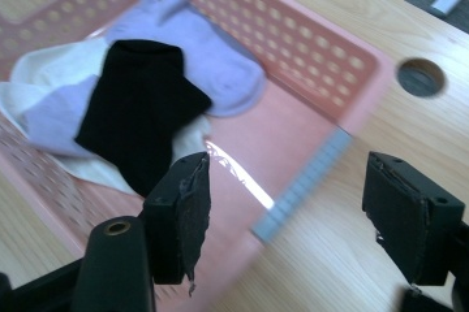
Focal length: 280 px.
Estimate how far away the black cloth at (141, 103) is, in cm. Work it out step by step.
Actual size ≈ 12.5 cm
Edges: (105, 158), (179, 48)
Size in pixels = sqrt((179 - 105)^2 + (158 - 48)^2) = 133 px
Distance = focal length * actual size / size in pixels = 280 * 12.5 / 133 = 26.3 cm
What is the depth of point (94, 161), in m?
0.238
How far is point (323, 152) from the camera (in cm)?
15.9
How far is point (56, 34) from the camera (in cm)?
27.6
